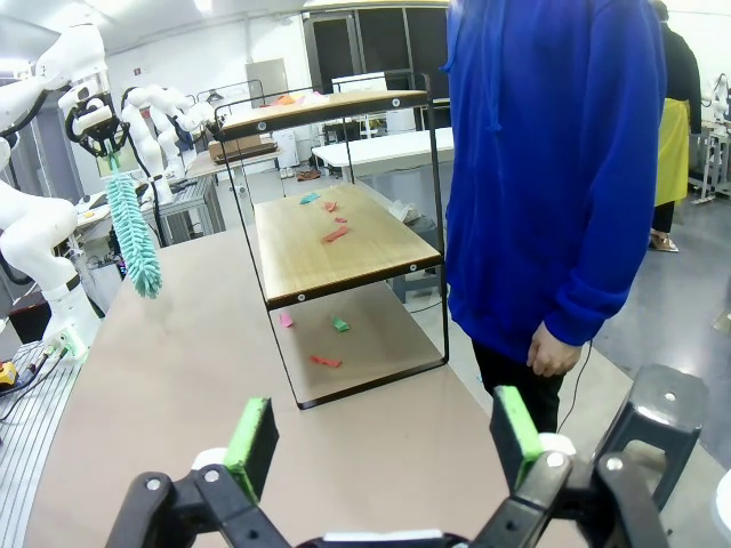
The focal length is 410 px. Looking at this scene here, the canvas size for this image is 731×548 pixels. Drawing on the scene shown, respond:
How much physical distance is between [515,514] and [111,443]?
0.57 meters

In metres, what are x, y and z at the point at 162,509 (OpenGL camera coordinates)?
(-0.050, -0.055, -0.081)

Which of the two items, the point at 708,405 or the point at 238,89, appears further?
the point at 238,89

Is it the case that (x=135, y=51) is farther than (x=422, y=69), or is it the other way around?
(x=422, y=69)

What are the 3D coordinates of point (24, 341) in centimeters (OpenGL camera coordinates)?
(-213.7, -36.2, -191.1)

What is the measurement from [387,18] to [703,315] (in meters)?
7.41

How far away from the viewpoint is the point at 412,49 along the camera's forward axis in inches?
284.51

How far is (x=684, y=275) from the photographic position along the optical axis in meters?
2.10

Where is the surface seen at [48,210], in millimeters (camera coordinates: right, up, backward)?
(-802, 185, -804)

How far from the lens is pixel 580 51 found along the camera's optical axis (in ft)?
1.30

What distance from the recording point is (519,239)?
0.59m

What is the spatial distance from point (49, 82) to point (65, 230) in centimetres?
38.9

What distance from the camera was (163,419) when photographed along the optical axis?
500mm

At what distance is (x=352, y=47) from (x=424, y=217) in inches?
228.78

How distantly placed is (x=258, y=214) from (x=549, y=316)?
512mm

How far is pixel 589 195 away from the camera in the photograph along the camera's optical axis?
18.57 inches

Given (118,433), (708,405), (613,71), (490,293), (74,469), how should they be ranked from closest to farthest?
1. (613,71)
2. (74,469)
3. (118,433)
4. (490,293)
5. (708,405)

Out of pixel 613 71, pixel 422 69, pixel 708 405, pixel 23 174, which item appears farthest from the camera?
pixel 422 69

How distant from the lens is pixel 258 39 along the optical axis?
17.468 feet

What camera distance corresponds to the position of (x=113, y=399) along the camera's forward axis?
544 mm

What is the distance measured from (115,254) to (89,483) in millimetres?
2302

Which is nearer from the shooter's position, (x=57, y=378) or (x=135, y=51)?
(x=57, y=378)

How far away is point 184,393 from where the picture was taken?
54.8 centimetres
